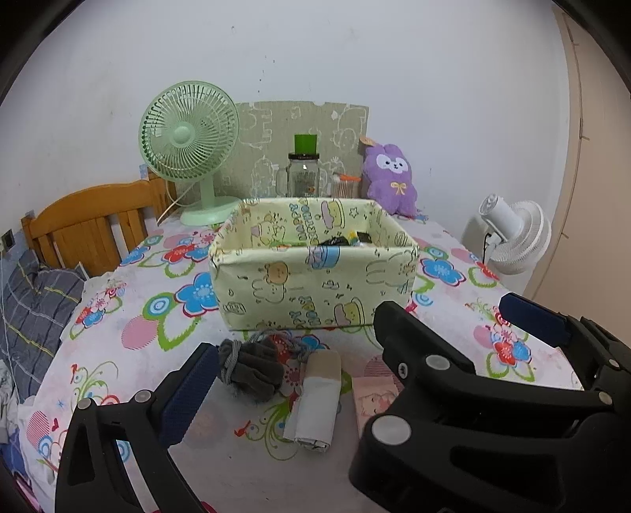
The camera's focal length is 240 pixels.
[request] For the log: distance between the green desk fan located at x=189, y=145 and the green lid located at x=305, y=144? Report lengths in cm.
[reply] Approx. 25.0 centimetres
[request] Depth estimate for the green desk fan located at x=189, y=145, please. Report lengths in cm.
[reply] Approx. 36.2 centimetres
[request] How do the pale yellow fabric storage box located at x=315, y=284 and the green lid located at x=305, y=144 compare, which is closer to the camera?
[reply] The pale yellow fabric storage box
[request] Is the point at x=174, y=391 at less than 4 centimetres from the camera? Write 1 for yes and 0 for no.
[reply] 0
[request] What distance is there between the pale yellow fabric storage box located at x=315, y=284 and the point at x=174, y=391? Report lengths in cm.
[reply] Approx. 16.2 centimetres
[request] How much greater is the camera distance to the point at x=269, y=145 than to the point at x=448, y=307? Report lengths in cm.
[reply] Approx. 29.3 centimetres
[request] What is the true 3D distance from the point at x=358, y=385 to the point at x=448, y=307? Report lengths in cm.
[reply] Approx. 17.8 centimetres
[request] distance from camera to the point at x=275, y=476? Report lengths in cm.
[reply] Approx. 12.9 centimetres
